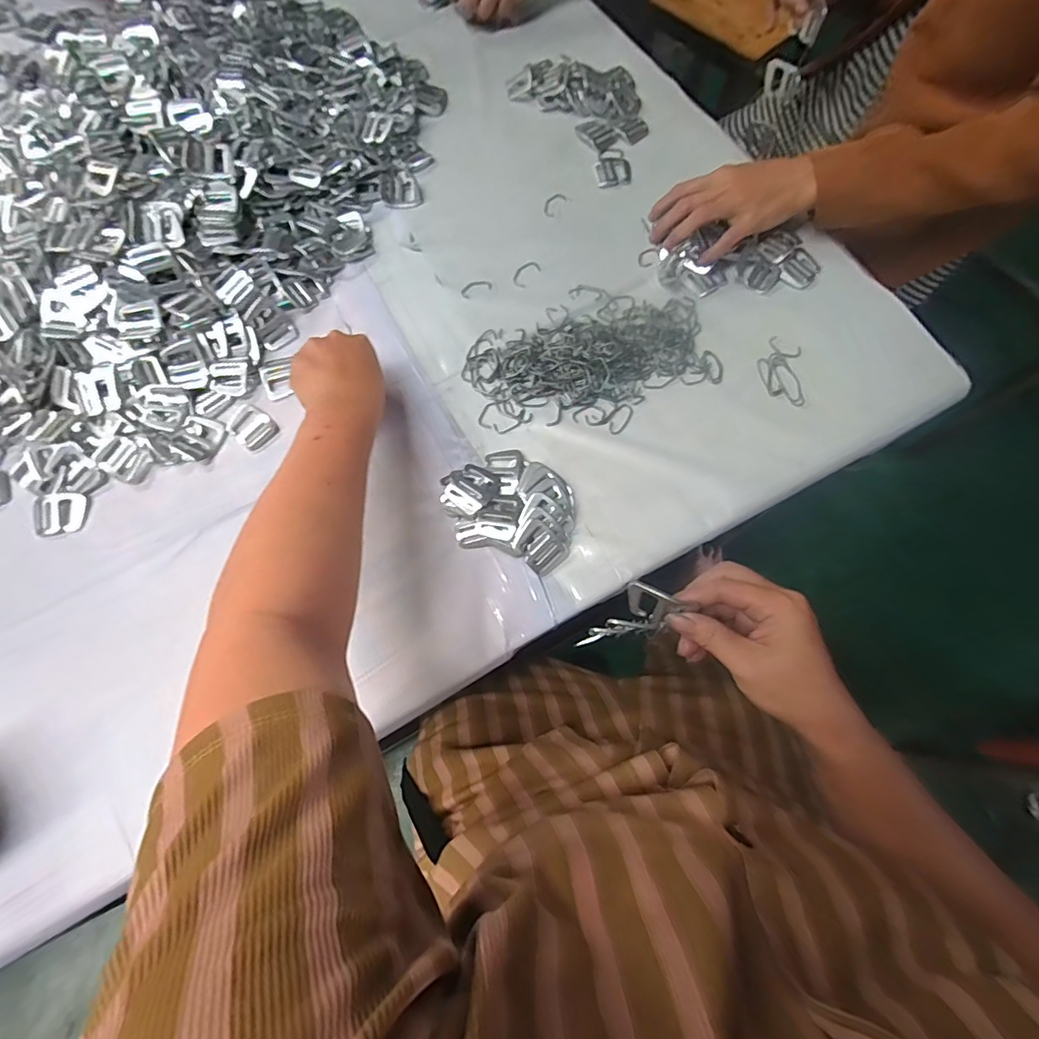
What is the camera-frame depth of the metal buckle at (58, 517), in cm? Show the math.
Edges: (32, 509), (90, 509)
True span parallel to the image plane ≈ 5.2 cm
Apparent span = 90 − 32 = 58 px
Focal length ≈ 520 px
Depth = focal length × true span / apparent span = 520 × 5.2 / 58 = 46.6 cm
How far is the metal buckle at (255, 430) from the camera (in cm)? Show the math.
Edges: (233, 406), (267, 444)
True span parallel to the image plane ≈ 4.9 cm
Apparent span = √((267 − 233)² + (444 − 406)²) = 51 px
Depth = focal length × true span / apparent span = 520 × 4.9 / 51 = 50.0 cm
